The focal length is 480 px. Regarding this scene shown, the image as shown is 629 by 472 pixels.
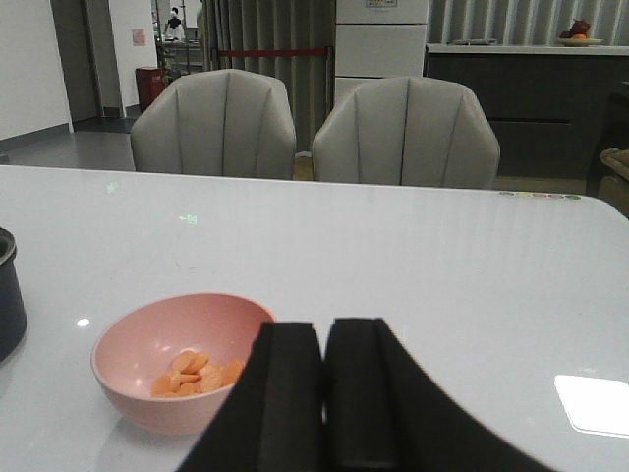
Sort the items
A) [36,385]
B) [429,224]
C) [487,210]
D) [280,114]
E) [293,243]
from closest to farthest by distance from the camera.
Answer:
[36,385], [293,243], [429,224], [487,210], [280,114]

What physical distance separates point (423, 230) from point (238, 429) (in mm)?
655

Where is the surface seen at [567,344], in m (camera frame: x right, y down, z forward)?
(0.238, 0.112, 0.454)

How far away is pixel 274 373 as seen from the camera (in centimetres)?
9.2

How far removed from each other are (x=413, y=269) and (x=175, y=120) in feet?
3.382

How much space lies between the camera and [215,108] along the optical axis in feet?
4.685

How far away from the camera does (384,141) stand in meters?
1.323

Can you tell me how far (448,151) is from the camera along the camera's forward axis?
1.267 metres

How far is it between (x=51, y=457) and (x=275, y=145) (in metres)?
1.067

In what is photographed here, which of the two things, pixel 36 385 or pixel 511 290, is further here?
pixel 511 290

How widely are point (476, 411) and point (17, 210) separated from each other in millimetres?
740

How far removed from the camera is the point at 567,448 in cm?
33.9

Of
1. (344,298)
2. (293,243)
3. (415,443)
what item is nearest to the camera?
(415,443)

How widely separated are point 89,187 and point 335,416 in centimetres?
90.9

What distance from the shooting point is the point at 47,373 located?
40.9 centimetres

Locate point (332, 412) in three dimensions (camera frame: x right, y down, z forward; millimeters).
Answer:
(4, 34, 87)

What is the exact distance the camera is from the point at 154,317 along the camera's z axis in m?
0.400

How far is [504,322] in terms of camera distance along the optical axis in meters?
0.487

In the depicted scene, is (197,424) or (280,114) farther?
(280,114)

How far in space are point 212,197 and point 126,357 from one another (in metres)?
0.499

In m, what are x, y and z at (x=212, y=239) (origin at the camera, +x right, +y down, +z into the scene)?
(-0.138, 0.021, 0.674)

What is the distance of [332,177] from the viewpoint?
127.8 cm
